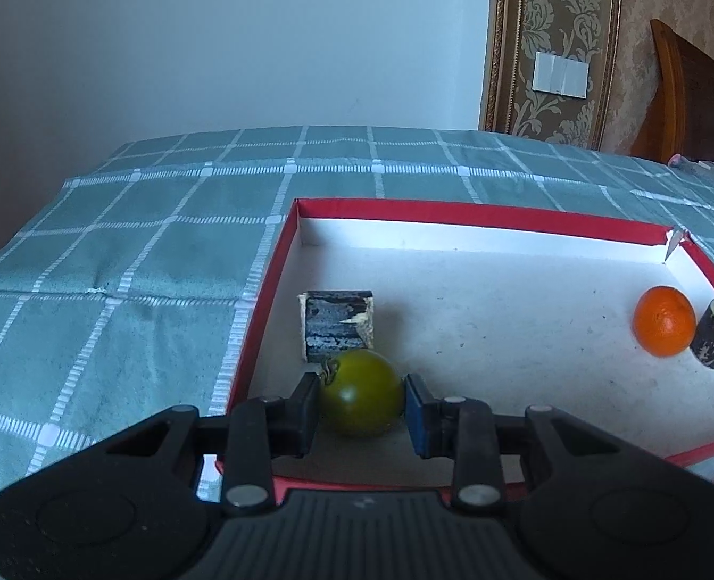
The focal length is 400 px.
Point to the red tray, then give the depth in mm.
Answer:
[482, 212], 259 mm

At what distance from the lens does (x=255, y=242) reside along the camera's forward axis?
0.282 metres

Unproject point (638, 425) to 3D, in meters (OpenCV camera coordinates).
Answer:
(0.143, 0.070, 0.156)

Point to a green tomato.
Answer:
(362, 393)

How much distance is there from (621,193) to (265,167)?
0.421 meters

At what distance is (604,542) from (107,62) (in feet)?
2.713

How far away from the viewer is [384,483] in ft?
0.461

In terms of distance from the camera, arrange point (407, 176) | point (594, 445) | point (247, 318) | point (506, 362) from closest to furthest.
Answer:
point (594, 445)
point (506, 362)
point (247, 318)
point (407, 176)

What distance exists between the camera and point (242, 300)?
0.755 feet

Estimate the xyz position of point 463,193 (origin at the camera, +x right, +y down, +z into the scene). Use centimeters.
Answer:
(10.1, -9.2, 36.1)

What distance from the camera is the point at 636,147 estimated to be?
3.077ft

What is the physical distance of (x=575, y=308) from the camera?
224mm

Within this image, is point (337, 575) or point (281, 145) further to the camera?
point (281, 145)

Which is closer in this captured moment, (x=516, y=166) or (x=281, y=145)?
(x=516, y=166)

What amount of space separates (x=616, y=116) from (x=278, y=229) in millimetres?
1088

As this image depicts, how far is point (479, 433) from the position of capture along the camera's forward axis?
0.083 m

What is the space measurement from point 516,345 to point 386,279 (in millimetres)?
87

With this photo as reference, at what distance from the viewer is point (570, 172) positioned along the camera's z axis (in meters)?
0.438

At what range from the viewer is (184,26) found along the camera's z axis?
0.542 meters
